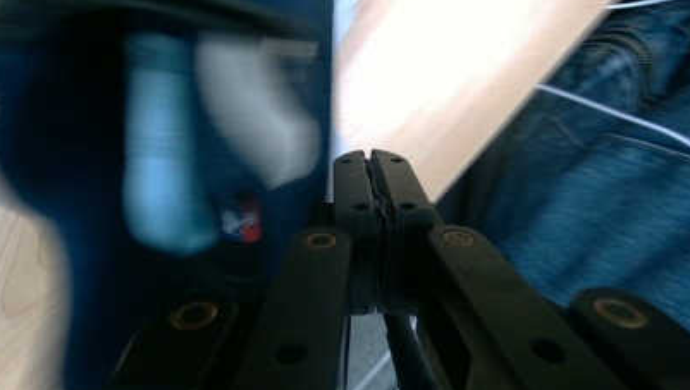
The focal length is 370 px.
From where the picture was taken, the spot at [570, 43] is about 192 millimetres away.
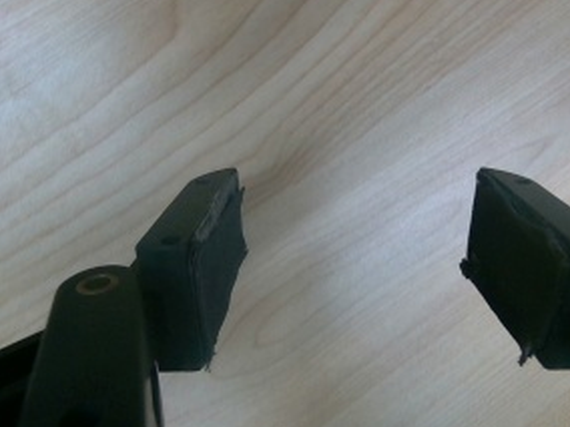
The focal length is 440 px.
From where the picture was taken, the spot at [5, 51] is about 169 millimetres away.
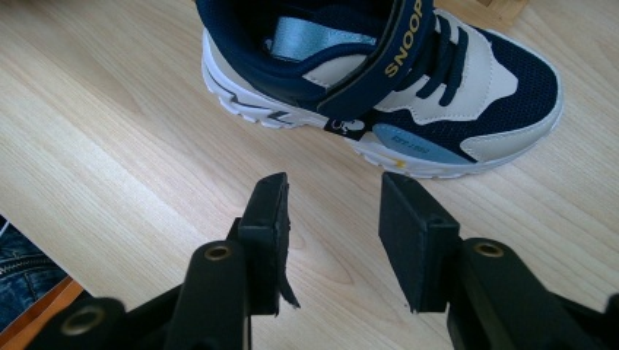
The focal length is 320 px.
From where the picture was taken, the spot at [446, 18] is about 165 millimetres away.
